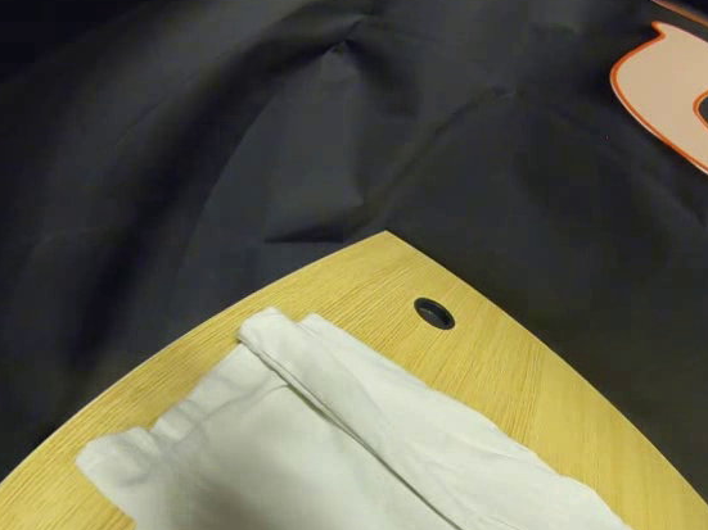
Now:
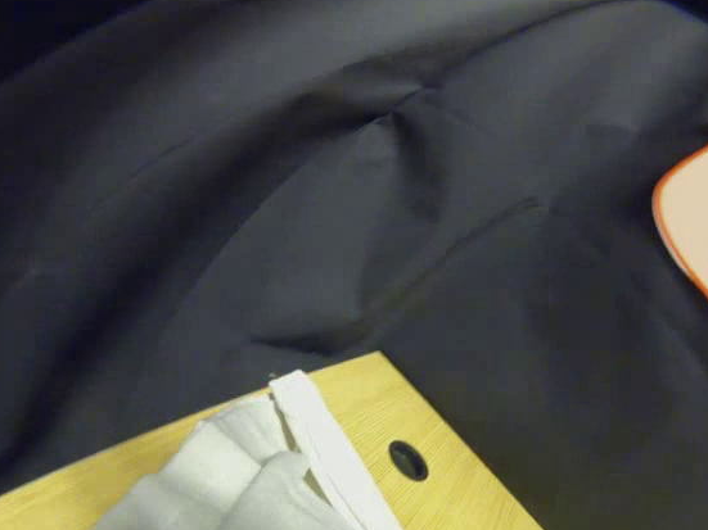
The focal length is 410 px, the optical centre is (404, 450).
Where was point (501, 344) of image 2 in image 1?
[500, 207]
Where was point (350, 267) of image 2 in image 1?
[342, 163]
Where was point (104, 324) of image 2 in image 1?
[121, 268]
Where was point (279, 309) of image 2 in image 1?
[286, 212]
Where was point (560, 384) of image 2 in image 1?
[562, 236]
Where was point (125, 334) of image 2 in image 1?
[143, 271]
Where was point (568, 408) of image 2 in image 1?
[574, 257]
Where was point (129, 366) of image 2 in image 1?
[154, 298]
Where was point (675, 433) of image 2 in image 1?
[677, 271]
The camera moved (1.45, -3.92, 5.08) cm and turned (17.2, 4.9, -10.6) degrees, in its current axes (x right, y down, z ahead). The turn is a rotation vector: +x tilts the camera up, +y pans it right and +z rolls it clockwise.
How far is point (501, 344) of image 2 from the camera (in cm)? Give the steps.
Match in image 1: (500, 207)
Lens distortion: too large to triangulate
Depth ≈ 48.1 cm
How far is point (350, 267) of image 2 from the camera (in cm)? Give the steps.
Match in image 1: (342, 163)
Lens distortion: too large to triangulate
Depth ≈ 45.2 cm
